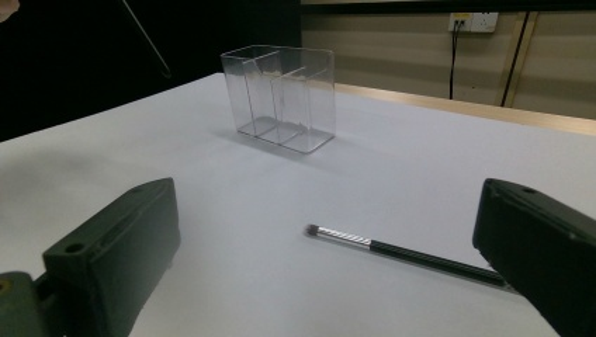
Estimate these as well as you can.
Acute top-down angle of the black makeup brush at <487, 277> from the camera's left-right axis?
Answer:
approx. 28°
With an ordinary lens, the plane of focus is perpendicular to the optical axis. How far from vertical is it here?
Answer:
approx. 32°
